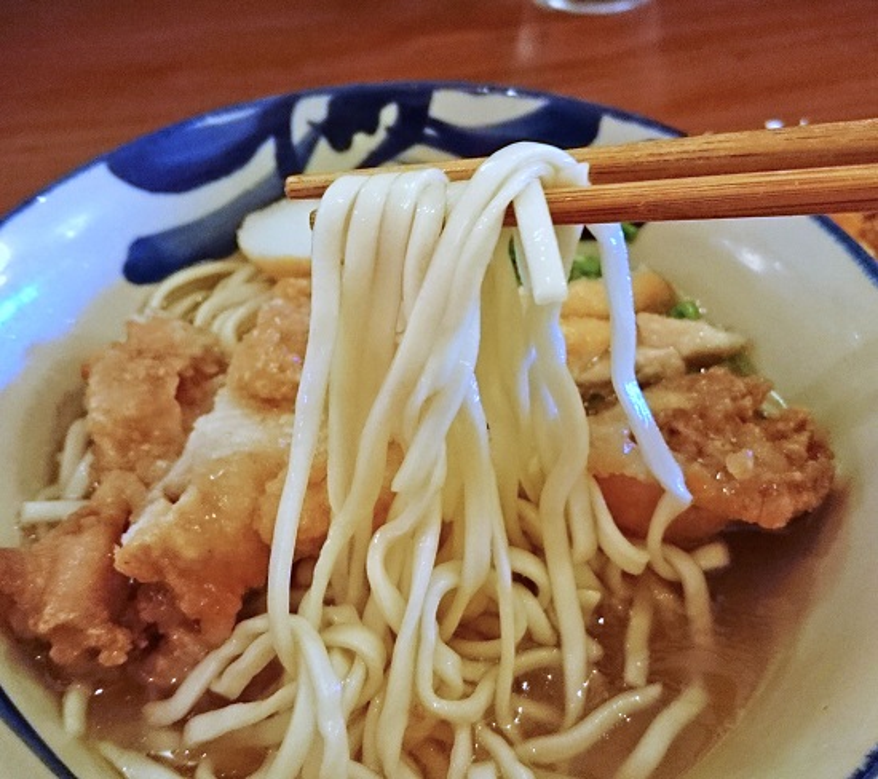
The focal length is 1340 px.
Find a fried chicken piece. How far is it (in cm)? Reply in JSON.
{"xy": [714, 457], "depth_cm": 32.0}
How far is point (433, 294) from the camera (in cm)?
26.8
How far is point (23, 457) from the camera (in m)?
0.33
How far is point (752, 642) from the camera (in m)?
0.31
